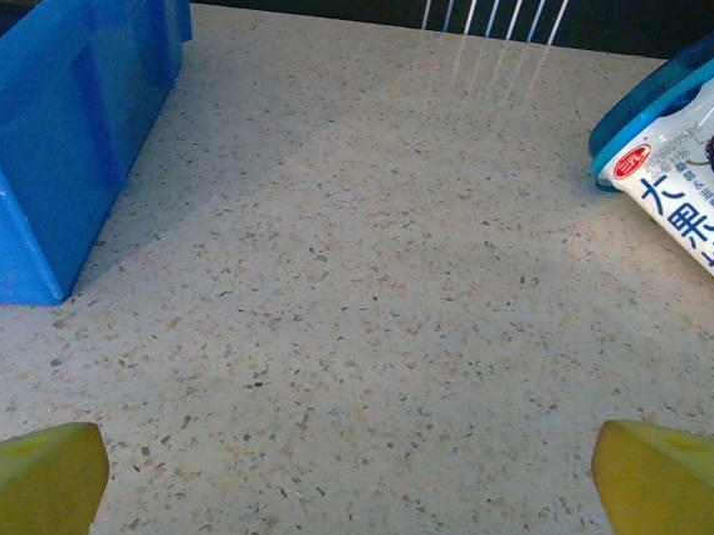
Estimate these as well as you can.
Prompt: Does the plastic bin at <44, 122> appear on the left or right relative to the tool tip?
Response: left

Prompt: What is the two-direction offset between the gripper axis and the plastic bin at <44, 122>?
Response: left: 9.7 centimeters, up: 4.4 centimeters

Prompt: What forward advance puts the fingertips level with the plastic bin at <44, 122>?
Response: ~9.2 centimeters

